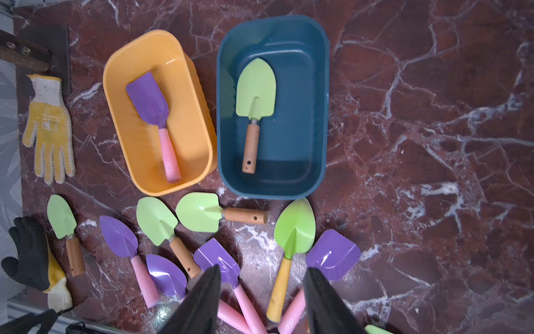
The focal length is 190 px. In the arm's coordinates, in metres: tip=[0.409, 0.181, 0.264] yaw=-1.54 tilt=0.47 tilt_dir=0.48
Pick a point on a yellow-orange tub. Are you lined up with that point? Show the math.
Yellow-orange tub: pixel (130, 150)
Where the gripper would land: (289, 198)
Offset right in the image ≈ -0.289 m
Offset up in the image ≈ 0.068 m
Image right, in the arm's axes = (cos(yaw), sin(yaw)) = (cos(-1.54), sin(-1.54)) = (0.031, -1.000)
Image up, in the arm's axes = (-sin(yaw), cos(yaw)) = (1.000, 0.031)
Move = offset right × image right + offset up × image up = -0.289 × (0.031, -1.000) + 0.068 × (1.000, 0.031) = (0.059, 0.291) m
New position = tip + move = (0.409, 0.181) + (0.059, 0.291) = (0.468, 0.472) m
Length of the move = √(0.059² + 0.291²) = 0.297 m
Lined up (within 0.02 m)? 0.297 ≥ 0.02, so no
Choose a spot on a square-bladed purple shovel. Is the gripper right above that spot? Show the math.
Square-bladed purple shovel: pixel (147, 98)
Where the gripper would land: (289, 198)
Offset right in the image ≈ -0.281 m
Offset up in the image ≈ 0.165 m
Image right, in the arm's axes = (cos(yaw), sin(yaw)) = (cos(-1.54), sin(-1.54)) = (0.031, -1.000)
Image up, in the arm's axes = (-sin(yaw), cos(yaw)) = (1.000, 0.031)
Move = offset right × image right + offset up × image up = -0.281 × (0.031, -1.000) + 0.165 × (1.000, 0.031) = (0.156, 0.286) m
New position = tip + move = (0.409, 0.181) + (0.156, 0.286) = (0.565, 0.467) m
Length of the move = √(0.156² + 0.286²) = 0.326 m
Lined up (within 0.02 m)? 0.326 ≥ 0.02, so no
